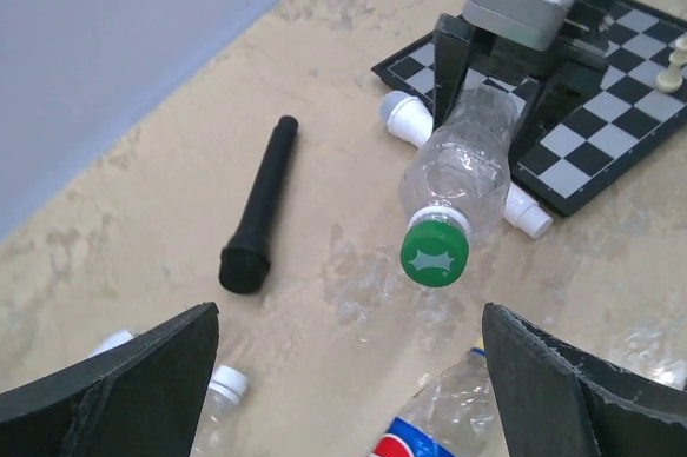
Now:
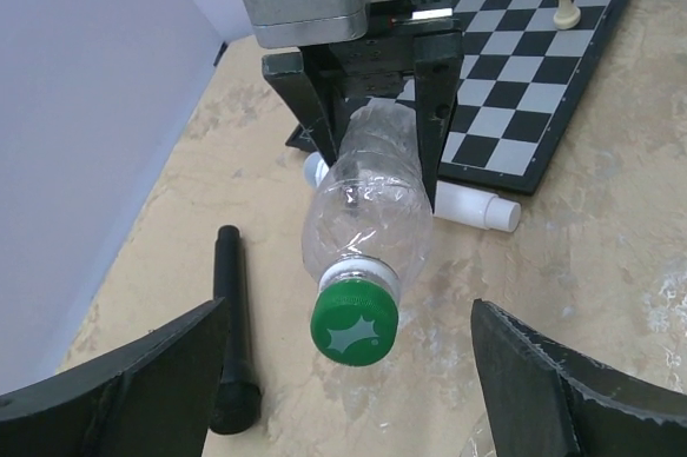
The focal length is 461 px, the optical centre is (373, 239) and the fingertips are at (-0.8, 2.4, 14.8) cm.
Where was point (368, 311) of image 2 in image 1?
[454, 250]
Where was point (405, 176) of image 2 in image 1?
[502, 161]
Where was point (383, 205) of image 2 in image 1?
[482, 178]
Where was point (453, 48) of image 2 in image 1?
[590, 84]
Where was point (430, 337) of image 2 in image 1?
[430, 290]
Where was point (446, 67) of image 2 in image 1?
[577, 95]
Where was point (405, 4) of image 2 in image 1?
[573, 29]
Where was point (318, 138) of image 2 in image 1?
[440, 94]
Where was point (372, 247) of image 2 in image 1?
[465, 205]
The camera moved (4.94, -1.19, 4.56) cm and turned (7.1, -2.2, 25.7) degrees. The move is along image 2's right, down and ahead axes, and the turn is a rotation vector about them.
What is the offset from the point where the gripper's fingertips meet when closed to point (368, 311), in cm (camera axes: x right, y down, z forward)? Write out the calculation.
Match in image 1: (454, 250)
Lens distortion: small
With the camera's turn undone = (454, 250) rotated by (-7.1, 2.2, -25.7) degrees = (482, 265)
Shift in x = 482 - 368 = 114 px
Pixels from centre = 482 - 373 = 109 px
Depth = (focal length × move right - pixels from centre × move ahead) / shift = (461 × 4.94 - 109 × 4.56) / 114 = (2277.34 - 497.04) / 114 = 1780.3 / 114 = 15.6 cm
Right of the camera = (x - centre x) × depth / focal length = (368 - 373) × 15.6 / 461 = -0.2 cm
Down from the camera = (y - centre y) × depth / focal length = (311 - 239) × 15.6 / 461 = 2.4 cm
Offset = (right, down, depth) - fingertips = (-0.2, 2.4, 15.6) - (-0.8, 2.4, 14.8) = (0.6, 0.0, 0.8) cm
If I closed now, would that point be between the fingertips? maybe
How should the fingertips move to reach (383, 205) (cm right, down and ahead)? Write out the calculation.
Match in image 1: (482, 178)
Lens distortion: small
With the camera's turn undone = (482, 178) rotated by (-7.1, 2.2, -25.7) degrees = (474, 189)
Shift in x = 474 - 383 = 91 px
Pixels from centre = 474 - 373 = 101 px
Depth = (focal length × move right - pixels from centre × move ahead) / shift = (461 × 4.94 - 101 × 4.56) / 91 = (2277.34 - 460.56) / 91 = 1816.78 / 91 = 20.0 cm
Right of the camera = (x - centre x) × depth / focal length = (383 - 373) × 20.0 / 461 = 0.4 cm
Down from the camera = (y - centre y) × depth / focal length = (205 - 239) × 20.0 / 461 = -1.5 cm
Offset = (right, down, depth) - fingertips = (0.4, -1.5, 20.0) - (-0.8, 2.4, 14.8) = (1.2, -3.9, 5.2) cm
If I closed now, would that point be between the fingertips? no
